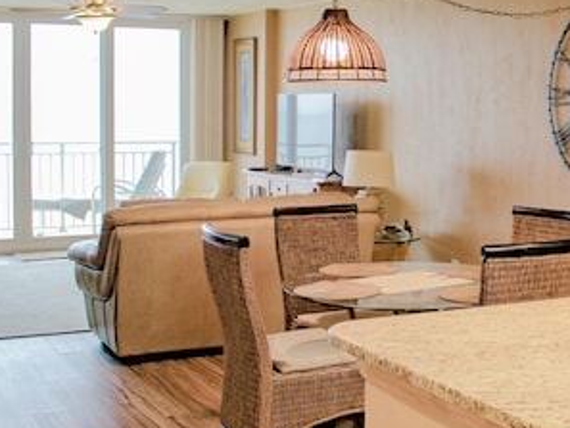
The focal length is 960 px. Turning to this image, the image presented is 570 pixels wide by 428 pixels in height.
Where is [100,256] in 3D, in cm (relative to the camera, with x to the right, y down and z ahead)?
(-104, 23, 563)

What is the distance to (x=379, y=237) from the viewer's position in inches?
271

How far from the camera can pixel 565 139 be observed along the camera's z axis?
566cm

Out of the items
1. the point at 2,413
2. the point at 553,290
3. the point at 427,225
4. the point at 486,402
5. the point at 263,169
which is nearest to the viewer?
the point at 486,402

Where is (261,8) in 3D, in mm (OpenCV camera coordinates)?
(-230, -2058, 9603)

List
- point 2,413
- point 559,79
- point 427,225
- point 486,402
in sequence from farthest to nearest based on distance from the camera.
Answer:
1. point 427,225
2. point 559,79
3. point 2,413
4. point 486,402

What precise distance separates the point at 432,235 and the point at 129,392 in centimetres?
291

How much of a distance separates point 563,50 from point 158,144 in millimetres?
6006

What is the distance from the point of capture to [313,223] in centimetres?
466

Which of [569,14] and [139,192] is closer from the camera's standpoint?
[569,14]

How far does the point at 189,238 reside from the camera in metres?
5.55

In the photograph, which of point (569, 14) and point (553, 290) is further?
point (569, 14)

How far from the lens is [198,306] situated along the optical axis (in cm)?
567

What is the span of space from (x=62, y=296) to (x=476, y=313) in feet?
17.9

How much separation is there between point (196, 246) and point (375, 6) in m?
3.15

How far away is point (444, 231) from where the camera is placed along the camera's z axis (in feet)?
23.0

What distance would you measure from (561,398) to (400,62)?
5.91 m

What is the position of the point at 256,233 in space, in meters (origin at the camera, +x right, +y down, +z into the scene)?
(-0.16, 0.11, 5.54)

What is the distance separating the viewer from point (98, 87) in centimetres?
1035

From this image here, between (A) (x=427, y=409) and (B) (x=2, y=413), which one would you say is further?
(B) (x=2, y=413)

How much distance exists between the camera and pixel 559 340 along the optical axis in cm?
224

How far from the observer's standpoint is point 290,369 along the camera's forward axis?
3.79 metres

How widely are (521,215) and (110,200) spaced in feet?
22.0
